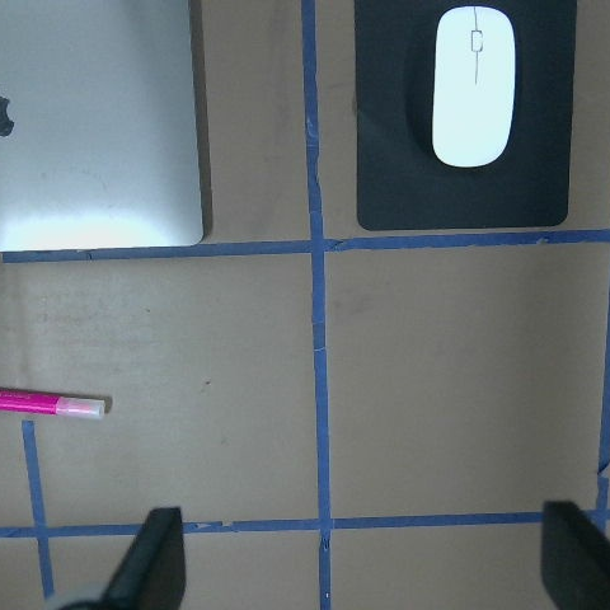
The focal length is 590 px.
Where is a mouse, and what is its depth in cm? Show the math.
Pixel: (474, 51)
Edges: (433, 85), (513, 88)
Span in pixels = sqrt((513 - 433)**2 + (88 - 85)**2) = 80 px
Actual span ~ 5.8 cm
Depth = focal length * actual span / span in pixels = 590 * 5.8 / 80 = 42.8 cm
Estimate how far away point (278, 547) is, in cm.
51.9
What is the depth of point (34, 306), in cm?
47.9
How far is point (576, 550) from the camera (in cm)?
12.5
